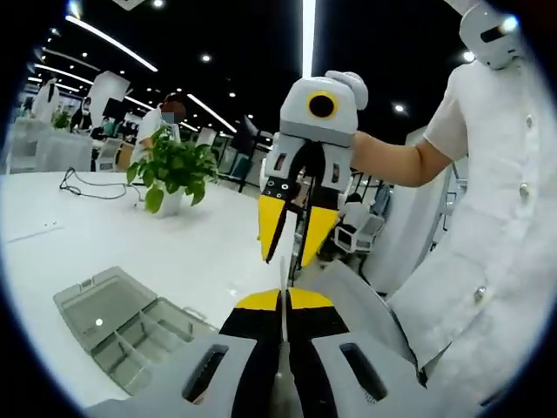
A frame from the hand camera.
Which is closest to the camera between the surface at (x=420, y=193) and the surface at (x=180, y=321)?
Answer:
the surface at (x=180, y=321)
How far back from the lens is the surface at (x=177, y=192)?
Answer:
approximately 60.0 cm
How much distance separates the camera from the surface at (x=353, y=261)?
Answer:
approximately 273.2 cm
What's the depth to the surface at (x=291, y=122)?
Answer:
approximately 16.5 cm
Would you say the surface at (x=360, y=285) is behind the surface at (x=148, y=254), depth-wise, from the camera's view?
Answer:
nope
